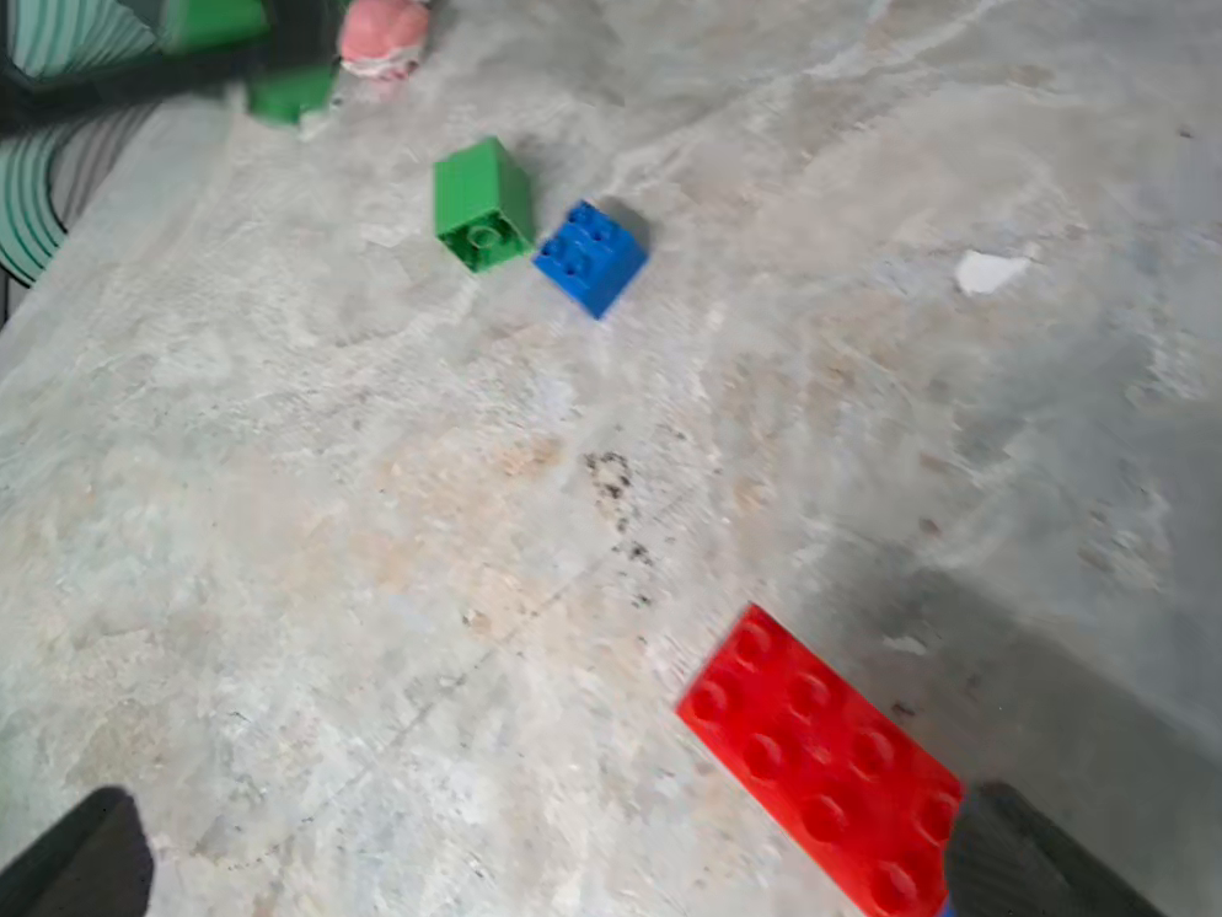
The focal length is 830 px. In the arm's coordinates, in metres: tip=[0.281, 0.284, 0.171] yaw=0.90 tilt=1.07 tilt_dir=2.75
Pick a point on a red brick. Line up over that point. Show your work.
Red brick: pixel (816, 761)
Where the gripper would land: (817, 872)
Error right in the picture ≈ 0.014 m
Error up in the picture ≈ 0.018 m
Picture right, in the arm's axes = (cos(yaw), sin(yaw)) = (cos(0.90), sin(0.90)) = (0.622, 0.783)
Picture up, in the arm's axes = (-sin(yaw), cos(yaw)) = (-0.783, 0.622)
Move = error right × picture right + error up × picture up = 0.014 × (0.622, 0.783) + 0.018 × (-0.783, 0.622) = (-0.005, 0.022) m
New position = tip + move = (0.281, 0.284) + (-0.005, 0.022) = (0.276, 0.306) m
Distance to move = √((-0.005)² + 0.022²) = 0.023 m
Lined up before moving (within 0.02 m)? 0.023 ≥ 0.02, so no
